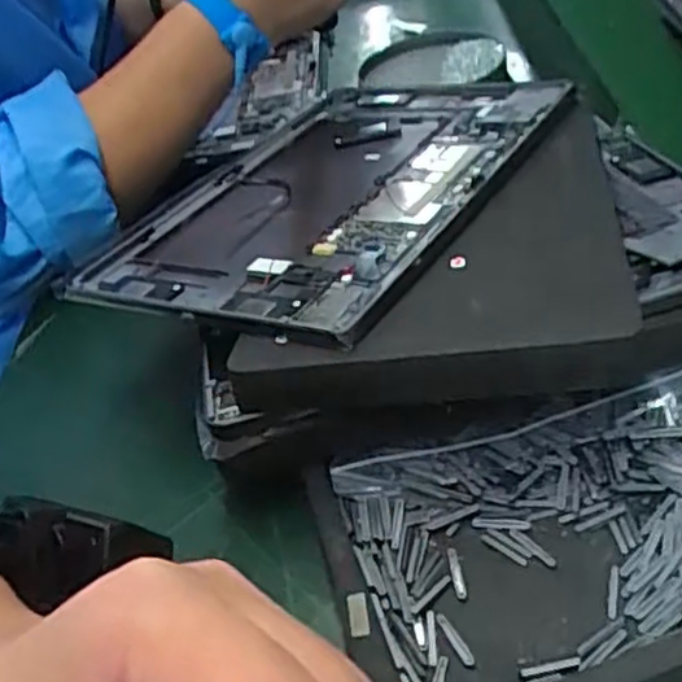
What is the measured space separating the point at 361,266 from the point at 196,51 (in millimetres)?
252

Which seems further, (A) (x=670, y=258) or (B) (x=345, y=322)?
(A) (x=670, y=258)

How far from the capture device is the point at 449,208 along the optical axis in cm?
38.1

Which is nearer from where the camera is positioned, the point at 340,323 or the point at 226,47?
the point at 340,323

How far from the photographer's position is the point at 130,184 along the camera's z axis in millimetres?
591

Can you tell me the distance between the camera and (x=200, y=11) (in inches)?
20.48

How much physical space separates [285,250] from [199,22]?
0.709ft

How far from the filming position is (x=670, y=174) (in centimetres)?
42.5

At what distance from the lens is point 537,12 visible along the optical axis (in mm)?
665

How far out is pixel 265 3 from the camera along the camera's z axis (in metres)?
0.528

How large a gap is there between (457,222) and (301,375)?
0.113 m

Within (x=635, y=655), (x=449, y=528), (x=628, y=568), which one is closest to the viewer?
(x=635, y=655)

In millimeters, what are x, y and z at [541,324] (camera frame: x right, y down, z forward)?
(74, -6, 308)

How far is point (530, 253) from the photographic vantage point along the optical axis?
0.355 m

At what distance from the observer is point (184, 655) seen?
146mm

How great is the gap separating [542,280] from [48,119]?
31.1 centimetres

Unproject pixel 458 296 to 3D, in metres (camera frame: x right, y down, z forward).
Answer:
(0.047, -0.018, 0.337)

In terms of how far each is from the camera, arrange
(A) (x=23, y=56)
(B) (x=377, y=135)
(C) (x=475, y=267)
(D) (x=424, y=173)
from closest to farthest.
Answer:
(C) (x=475, y=267) → (D) (x=424, y=173) → (B) (x=377, y=135) → (A) (x=23, y=56)

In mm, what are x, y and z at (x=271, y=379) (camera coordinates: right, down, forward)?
(-26, 15, 319)

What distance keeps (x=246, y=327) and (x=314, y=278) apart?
0.041 metres

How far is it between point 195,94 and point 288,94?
4.35 inches

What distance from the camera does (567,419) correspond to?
1.096 feet

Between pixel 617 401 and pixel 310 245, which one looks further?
pixel 310 245
